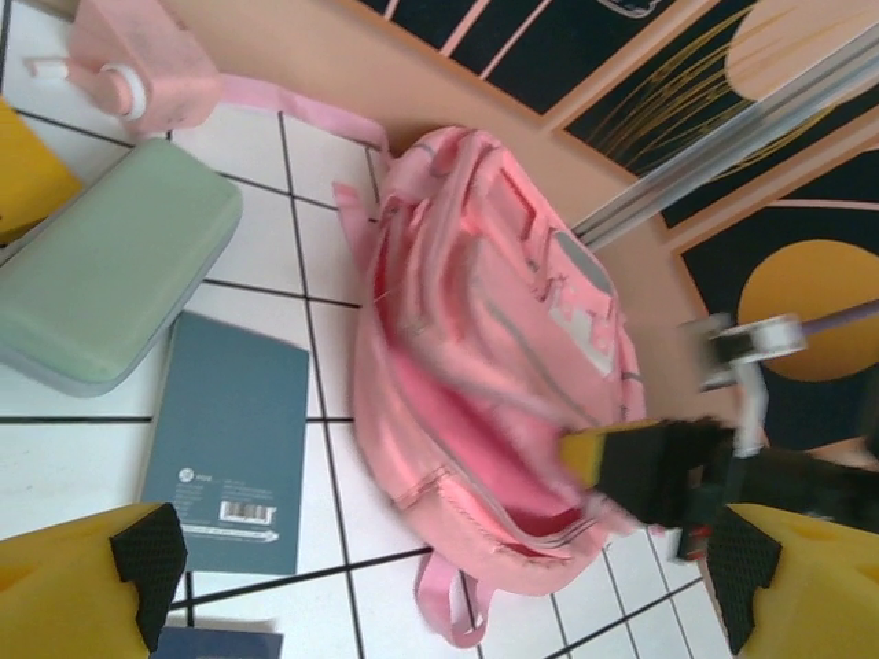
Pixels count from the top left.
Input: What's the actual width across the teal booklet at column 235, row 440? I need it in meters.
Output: 0.092
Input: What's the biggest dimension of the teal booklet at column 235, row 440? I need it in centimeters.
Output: 14.9
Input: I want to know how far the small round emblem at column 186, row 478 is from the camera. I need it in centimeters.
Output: 29.5
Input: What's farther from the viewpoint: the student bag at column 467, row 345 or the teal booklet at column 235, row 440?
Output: student bag
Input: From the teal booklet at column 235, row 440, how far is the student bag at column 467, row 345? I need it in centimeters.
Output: 17.3
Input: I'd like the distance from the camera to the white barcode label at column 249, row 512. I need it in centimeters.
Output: 31.0
